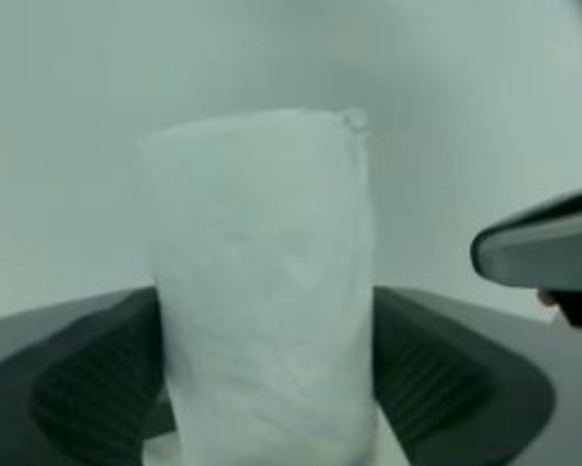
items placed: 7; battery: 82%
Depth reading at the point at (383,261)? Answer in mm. 380
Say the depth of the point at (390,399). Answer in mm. 90
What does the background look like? It is a plain, pale grey-green surface.
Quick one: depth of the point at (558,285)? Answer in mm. 145
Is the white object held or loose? It is between the two dark gripper fingers, apparently held.
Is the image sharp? No, rather blurry.
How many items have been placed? 7 items have been placed.
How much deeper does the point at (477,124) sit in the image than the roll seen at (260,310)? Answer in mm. 432
